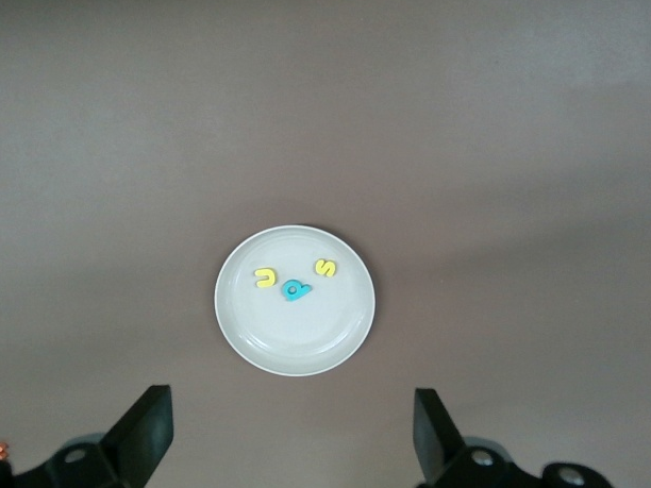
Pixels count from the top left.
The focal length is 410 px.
Operator: What depth does the camera see the spot at <527, 228> at? Give it in metres. Round it. Leave out the unit.
Robot: 0.51
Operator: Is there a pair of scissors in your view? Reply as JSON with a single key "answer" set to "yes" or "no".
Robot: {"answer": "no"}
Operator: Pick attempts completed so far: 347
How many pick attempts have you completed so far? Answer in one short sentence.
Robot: I have completed 347 pick attempts so far.
Operator: What's the distance to the spot at <461, 340> from the camera position? Give it in metres. Round it. Leave out the unit.
Robot: 0.54
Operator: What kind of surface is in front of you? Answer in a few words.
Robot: A plain, smooth greyish-brown surface
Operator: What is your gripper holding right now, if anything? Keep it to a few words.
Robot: Nothing
